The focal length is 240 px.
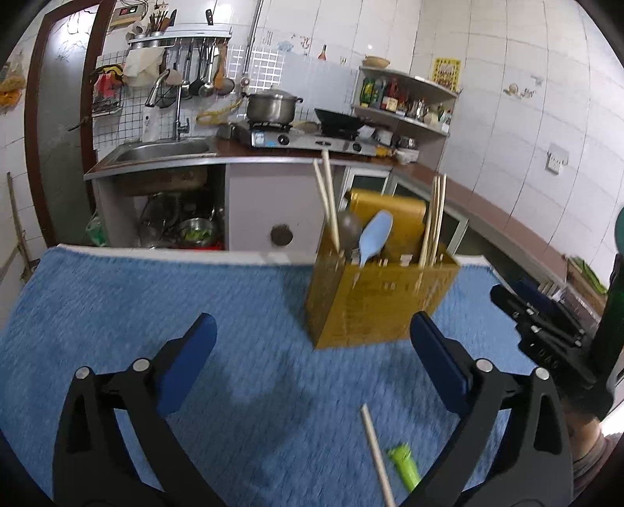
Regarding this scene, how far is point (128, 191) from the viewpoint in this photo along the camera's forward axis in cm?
78.8

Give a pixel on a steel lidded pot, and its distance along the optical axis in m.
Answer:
(271, 107), 0.982 m

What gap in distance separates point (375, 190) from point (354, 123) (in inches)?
15.91

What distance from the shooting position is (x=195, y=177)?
0.922m

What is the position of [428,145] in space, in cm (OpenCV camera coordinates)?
(90.4, -79.5, 158.2)

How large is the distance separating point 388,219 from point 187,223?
1.140 metres

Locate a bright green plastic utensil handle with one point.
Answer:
(404, 464)

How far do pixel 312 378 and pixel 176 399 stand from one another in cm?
19.8

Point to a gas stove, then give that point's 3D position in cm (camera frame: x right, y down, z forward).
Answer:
[304, 139], at (-3.1, -50.8, 103.9)

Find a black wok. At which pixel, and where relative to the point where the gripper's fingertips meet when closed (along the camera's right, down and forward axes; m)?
[339, 119], offset (0.154, -0.736, 1.042)

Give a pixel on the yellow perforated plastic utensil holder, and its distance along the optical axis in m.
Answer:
(374, 304), 0.236 m

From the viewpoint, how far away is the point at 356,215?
0.833ft

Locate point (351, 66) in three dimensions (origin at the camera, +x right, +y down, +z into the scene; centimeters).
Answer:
(29.1, -131.1, 135.5)

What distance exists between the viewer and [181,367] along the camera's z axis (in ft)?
0.237

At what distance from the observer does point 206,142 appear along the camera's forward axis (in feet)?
3.514

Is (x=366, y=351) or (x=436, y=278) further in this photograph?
(x=366, y=351)

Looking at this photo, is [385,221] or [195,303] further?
[195,303]

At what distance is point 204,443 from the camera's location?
0.486 feet

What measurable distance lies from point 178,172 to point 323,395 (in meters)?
0.970

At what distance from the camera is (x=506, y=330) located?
1.089ft

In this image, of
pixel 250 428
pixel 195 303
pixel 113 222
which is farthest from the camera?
pixel 113 222

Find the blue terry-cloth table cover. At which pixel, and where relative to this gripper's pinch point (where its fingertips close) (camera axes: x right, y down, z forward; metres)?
[156, 296], offset (-0.209, 0.030, 0.142)

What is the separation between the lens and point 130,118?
0.930 meters
